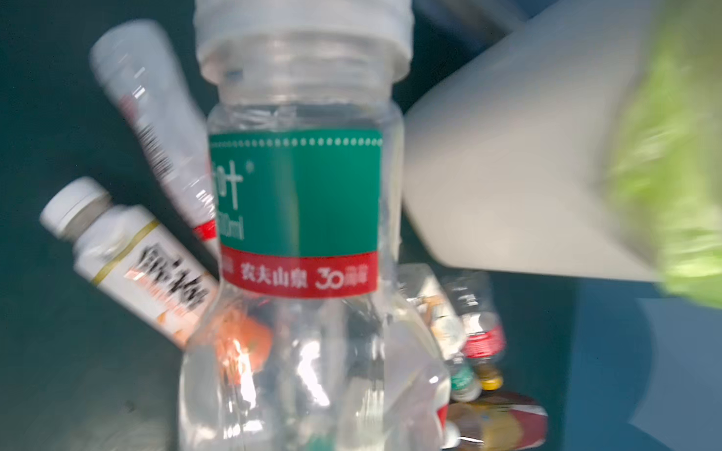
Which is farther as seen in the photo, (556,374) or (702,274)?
(556,374)

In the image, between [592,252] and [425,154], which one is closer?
[592,252]

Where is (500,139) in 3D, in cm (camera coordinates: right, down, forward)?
(11.1, -6.4, 29.9)

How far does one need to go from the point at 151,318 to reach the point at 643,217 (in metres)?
0.34

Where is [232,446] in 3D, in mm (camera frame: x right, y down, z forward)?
(-31, 50, 72)

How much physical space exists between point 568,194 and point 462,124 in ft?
0.34

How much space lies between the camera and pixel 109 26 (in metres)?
0.25

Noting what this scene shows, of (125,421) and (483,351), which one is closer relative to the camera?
(125,421)

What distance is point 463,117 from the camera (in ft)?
1.07

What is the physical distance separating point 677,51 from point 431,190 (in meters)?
0.20

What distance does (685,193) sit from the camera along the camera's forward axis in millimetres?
222

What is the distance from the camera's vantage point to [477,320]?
1.415ft

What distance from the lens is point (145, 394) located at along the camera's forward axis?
243 millimetres

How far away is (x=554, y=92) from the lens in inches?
10.28

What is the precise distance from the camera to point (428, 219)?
40.4 centimetres

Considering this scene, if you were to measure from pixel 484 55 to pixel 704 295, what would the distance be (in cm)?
24.9

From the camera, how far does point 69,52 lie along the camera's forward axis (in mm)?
236
